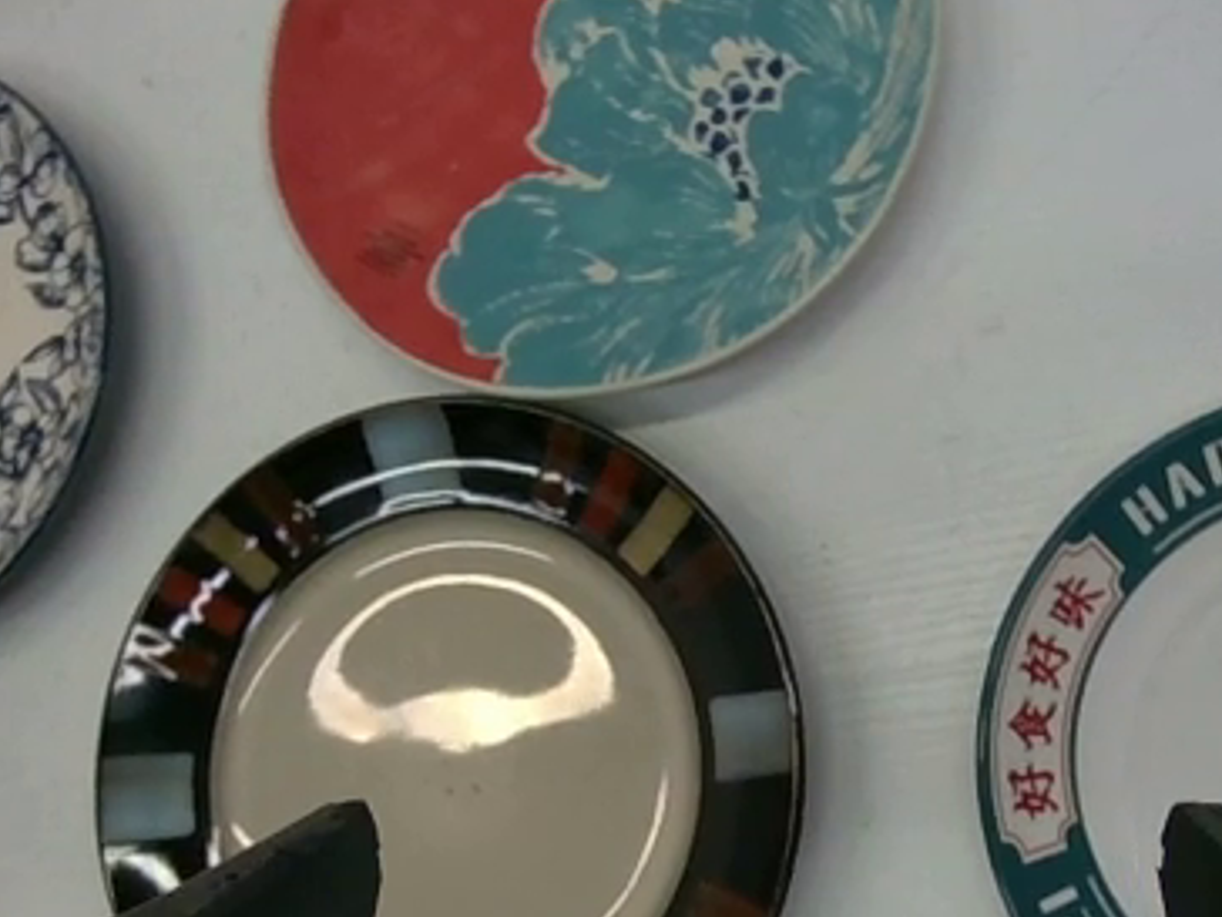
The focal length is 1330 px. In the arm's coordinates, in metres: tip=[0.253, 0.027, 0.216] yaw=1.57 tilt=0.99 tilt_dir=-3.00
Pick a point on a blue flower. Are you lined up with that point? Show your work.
Blue flower: at (736, 72)
Spot straight below the gripper: (940, 830)
Error right in the picture ≈ -0.055 m
Error up in the picture ≈ 0.228 m
Picture right, in the arm's axes = (cos(yaw), sin(yaw)) = (cos(1.57), sin(1.57)) = (0.001, 1.000)
Picture up, in the arm's axes = (-sin(yaw), cos(yaw)) = (-1.000, 0.001)
Move = error right × picture right + error up × picture up = -0.055 × (0.001, 1.000) + 0.228 × (-1.000, 0.001) = (-0.228, -0.055) m
Goal = tip + move = (0.253, 0.027) + (-0.228, -0.055) = (0.025, -0.028) m
Distance to move = √((-0.228)² + (-0.055)²) = 0.235 m
Lined up (within 0.02 m)? 0.235 ≥ 0.02, so no
